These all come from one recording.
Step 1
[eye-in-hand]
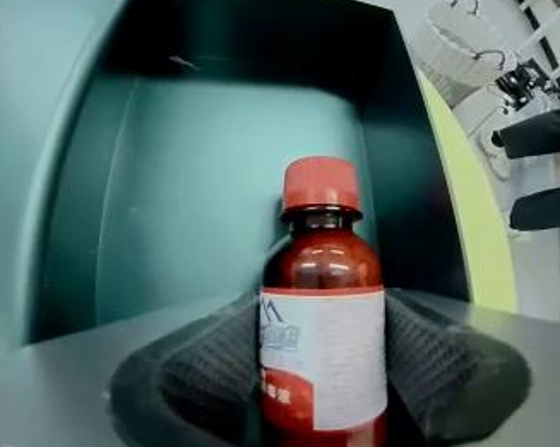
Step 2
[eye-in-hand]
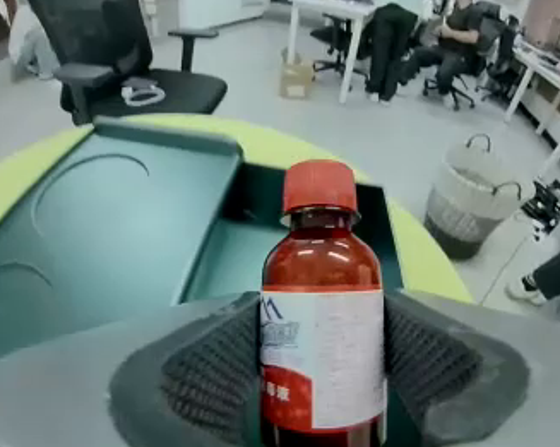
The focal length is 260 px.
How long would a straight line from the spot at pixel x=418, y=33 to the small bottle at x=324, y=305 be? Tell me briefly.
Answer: I get 3421 mm.
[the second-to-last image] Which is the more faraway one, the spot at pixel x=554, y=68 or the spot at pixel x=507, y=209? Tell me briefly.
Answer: The spot at pixel x=554, y=68 is the more distant one.
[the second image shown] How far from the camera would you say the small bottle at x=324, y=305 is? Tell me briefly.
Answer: Roughly 84 mm.
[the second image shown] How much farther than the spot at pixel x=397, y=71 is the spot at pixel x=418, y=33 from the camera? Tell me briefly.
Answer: Roughly 461 mm farther from the camera.
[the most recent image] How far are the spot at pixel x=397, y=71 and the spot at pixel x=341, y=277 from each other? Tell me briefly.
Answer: Straight line: 2270 mm.
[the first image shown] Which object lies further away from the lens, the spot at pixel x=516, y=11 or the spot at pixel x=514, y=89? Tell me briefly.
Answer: My answer is the spot at pixel x=516, y=11.
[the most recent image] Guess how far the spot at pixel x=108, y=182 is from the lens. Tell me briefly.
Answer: Roughly 180 mm from the viewpoint.
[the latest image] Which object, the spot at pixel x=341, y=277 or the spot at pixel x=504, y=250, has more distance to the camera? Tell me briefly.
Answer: Farther: the spot at pixel x=504, y=250
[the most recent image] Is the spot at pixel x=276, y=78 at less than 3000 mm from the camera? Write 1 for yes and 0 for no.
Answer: 1
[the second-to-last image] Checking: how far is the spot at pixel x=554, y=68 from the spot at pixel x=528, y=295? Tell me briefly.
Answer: It's about 2138 mm.
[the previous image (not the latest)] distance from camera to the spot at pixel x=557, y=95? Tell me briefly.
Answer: Depth: 1020 mm.
